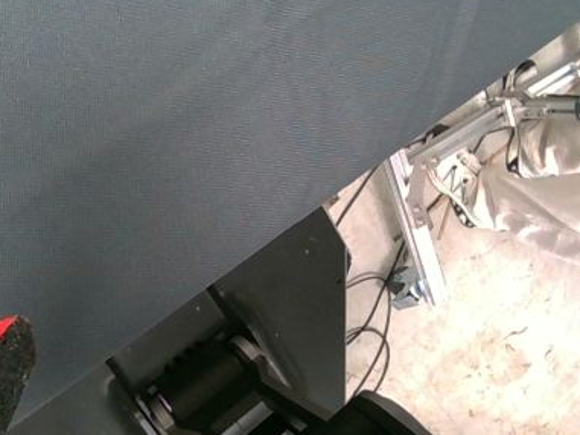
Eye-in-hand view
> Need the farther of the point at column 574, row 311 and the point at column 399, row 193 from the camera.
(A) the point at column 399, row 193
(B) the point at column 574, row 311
(B) the point at column 574, row 311
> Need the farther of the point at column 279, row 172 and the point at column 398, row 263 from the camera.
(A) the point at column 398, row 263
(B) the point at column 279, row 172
(A) the point at column 398, row 263
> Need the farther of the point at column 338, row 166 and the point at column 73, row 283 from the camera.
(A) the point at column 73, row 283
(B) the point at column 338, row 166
(B) the point at column 338, row 166
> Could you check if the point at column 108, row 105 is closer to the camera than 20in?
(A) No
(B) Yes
(B) Yes
